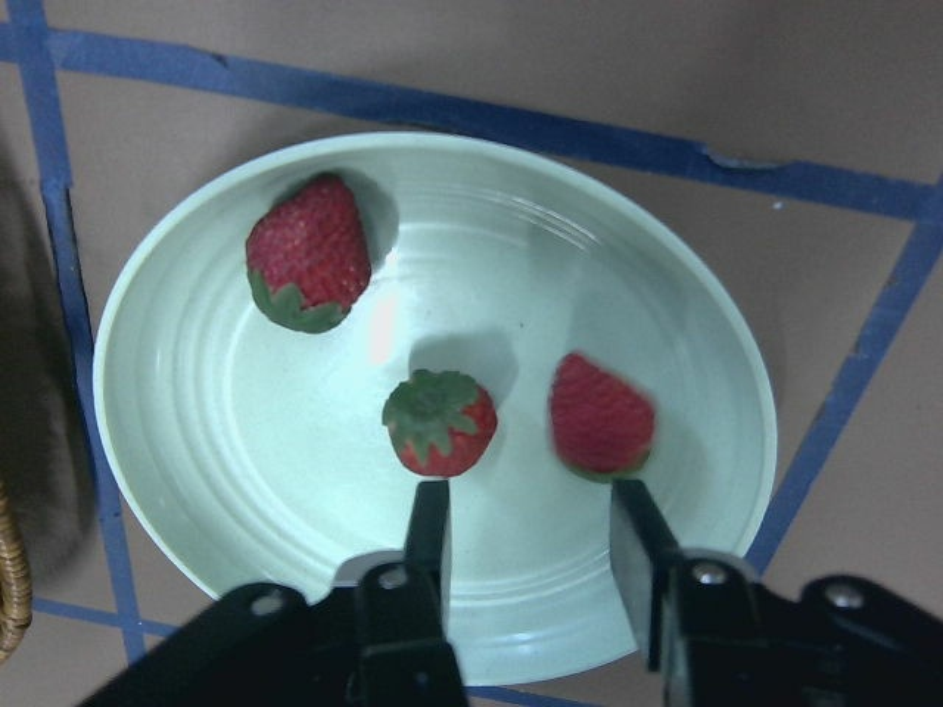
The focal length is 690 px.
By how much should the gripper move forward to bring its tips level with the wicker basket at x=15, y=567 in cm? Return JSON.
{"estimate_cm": 5.5}
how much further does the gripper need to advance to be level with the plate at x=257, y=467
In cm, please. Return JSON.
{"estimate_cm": 6.5}
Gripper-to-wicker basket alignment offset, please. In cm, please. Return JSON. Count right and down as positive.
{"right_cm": -16.7, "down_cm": 4.6}
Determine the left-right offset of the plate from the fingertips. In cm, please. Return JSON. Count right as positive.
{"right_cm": -8.8}
